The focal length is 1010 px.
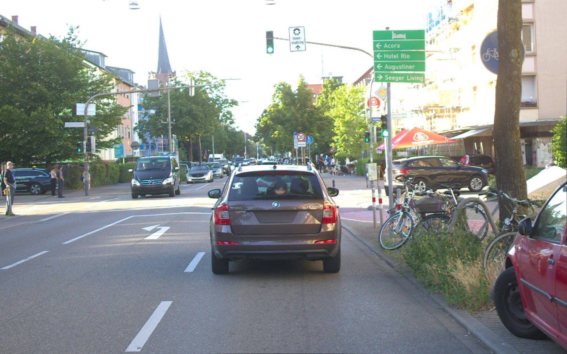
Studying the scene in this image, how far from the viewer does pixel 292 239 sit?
12.2 m

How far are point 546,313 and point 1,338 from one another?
456 cm

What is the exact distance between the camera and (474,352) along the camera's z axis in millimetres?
8168

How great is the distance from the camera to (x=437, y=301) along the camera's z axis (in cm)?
1089

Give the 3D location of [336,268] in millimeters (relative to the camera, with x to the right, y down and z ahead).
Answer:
(708, 1211, 13035)

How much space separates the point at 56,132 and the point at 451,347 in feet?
174

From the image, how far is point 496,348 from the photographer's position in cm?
811

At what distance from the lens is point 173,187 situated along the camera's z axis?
4449cm

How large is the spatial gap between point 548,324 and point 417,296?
161 inches

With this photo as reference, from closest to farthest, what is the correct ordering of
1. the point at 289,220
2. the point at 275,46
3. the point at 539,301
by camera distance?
the point at 539,301
the point at 289,220
the point at 275,46

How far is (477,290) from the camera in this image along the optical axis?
33.7 ft

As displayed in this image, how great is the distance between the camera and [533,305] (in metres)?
7.87

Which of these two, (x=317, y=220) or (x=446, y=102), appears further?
(x=446, y=102)

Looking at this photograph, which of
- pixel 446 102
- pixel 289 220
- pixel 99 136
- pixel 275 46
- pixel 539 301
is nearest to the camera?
pixel 539 301

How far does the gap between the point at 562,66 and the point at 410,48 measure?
1418 inches

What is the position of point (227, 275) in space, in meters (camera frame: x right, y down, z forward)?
(-0.69, 1.29, 12.86)

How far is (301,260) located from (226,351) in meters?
4.34

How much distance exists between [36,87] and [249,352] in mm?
55475

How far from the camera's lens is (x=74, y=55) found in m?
60.1

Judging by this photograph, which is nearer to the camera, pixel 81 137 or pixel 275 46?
pixel 275 46

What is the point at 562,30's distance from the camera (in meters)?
52.9

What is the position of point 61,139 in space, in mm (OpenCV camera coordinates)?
(-13037, -1973, 60055)

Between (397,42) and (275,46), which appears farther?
(275,46)
